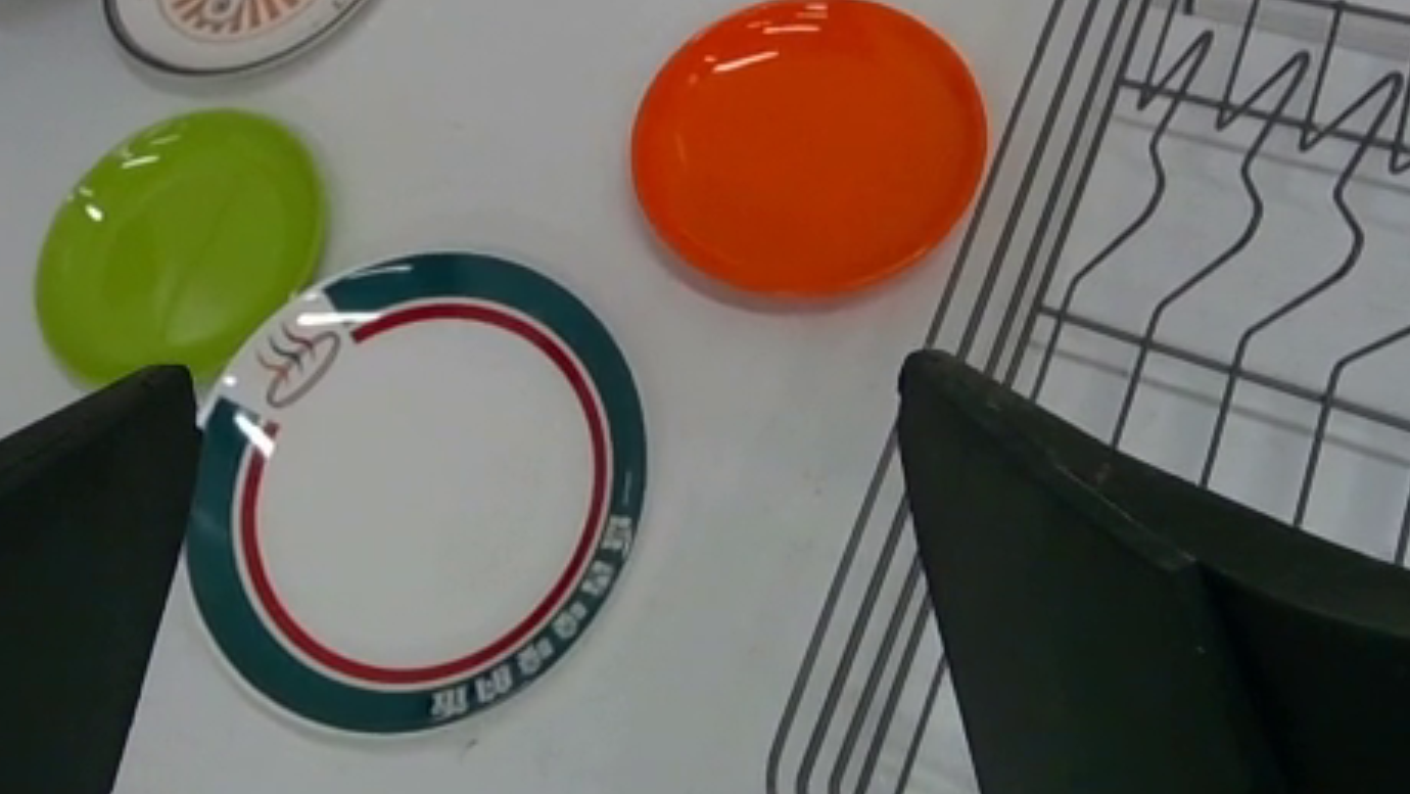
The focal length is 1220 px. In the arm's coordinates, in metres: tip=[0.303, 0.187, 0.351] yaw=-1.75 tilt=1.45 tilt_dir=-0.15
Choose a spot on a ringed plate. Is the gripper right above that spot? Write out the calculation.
Ringed plate: pixel (433, 495)
Spot straight below the gripper: (797, 774)
Error right in the picture ≈ -0.136 m
Error up in the picture ≈ 0.111 m
Picture right, in the arm's axes = (cos(yaw), sin(yaw)) = (cos(-1.75), sin(-1.75)) = (-0.178, -0.984)
Picture up, in the arm's axes = (-sin(yaw), cos(yaw)) = (0.984, -0.178)
Move = error right · picture right + error up · picture up = -0.136 · (-0.178, -0.984) + 0.111 · (0.984, -0.178) = (0.133, 0.114) m
Target = tip + move = (0.303, 0.187) + (0.133, 0.114) = (0.436, 0.301) m
Distance to move = √(0.133² + 0.114²) = 0.175 m
Lined up (within 0.02 m)? 0.175 ≥ 0.02, so no
